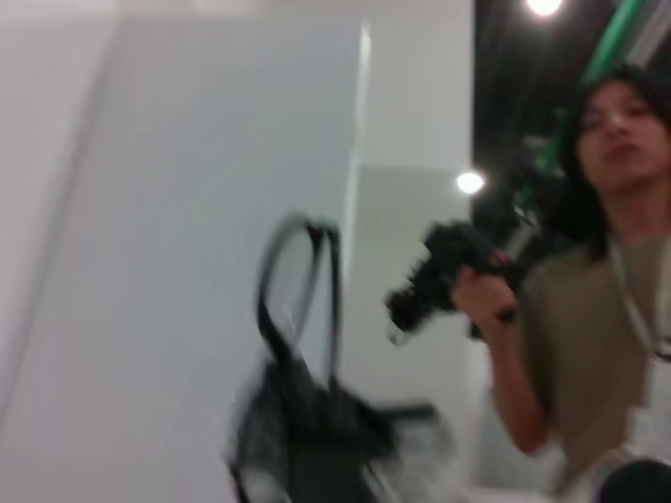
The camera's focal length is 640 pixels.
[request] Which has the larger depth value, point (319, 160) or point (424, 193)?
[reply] My answer is point (424, 193).
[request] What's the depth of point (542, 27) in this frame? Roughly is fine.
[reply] Estimated at 3.8 metres.
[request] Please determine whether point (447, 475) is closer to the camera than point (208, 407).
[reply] Nope.
